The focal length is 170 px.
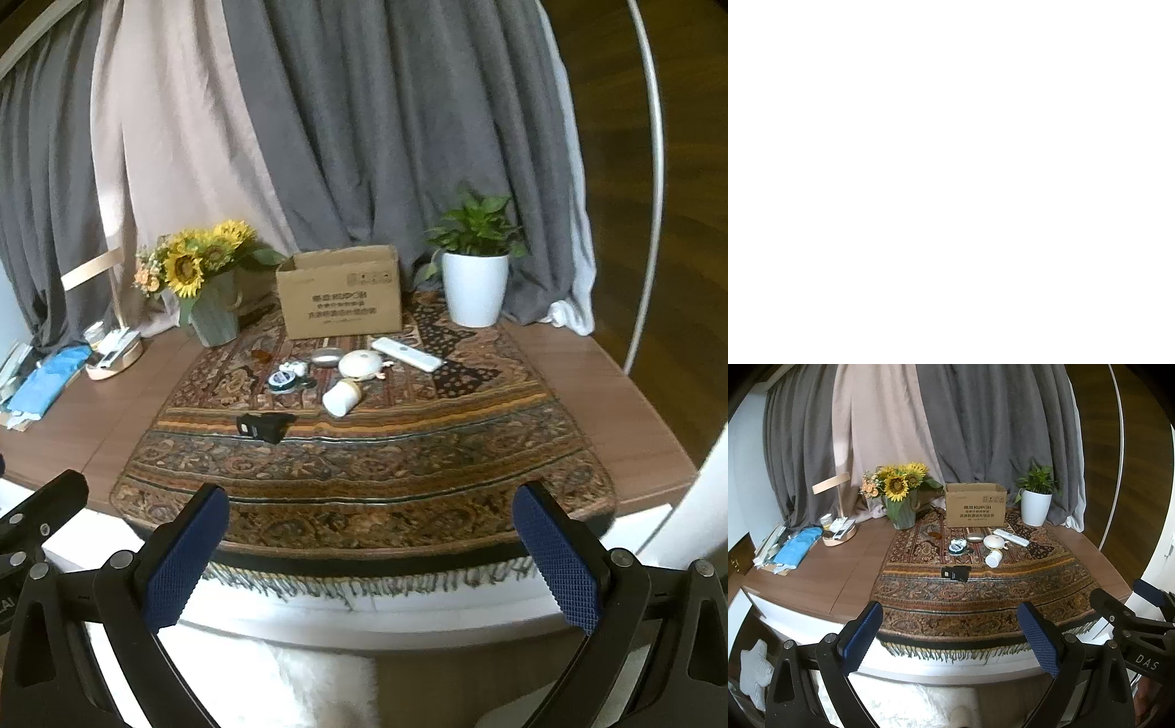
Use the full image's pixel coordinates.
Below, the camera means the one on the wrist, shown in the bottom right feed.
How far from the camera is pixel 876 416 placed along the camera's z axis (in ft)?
1.698

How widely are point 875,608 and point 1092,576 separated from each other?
1.935ft

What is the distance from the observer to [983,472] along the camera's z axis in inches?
28.06

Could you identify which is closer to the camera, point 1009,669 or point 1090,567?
point 1090,567

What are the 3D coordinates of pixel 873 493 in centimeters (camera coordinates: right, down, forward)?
(-26.8, -21.6, 53.8)

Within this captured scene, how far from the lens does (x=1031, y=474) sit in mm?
554

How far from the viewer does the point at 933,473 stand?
721 millimetres

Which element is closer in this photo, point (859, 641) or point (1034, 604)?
point (859, 641)

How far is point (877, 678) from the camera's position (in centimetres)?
73.8

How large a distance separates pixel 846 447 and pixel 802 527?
0.584 meters

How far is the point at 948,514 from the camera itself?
642 millimetres

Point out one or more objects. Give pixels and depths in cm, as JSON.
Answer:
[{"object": "patterned fringed rug", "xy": [979, 588], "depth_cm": 41.1}, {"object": "brown wooden tabletop", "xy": [839, 571], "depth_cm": 49.0}]

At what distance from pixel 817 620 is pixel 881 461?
67.9cm

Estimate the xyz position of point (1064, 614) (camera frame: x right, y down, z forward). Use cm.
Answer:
(27.5, 14.3, 32.0)

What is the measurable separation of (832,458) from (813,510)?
12.23 inches

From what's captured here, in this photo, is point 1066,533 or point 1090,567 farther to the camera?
point 1066,533

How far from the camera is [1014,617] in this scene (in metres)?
0.334

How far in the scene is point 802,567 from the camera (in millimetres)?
517
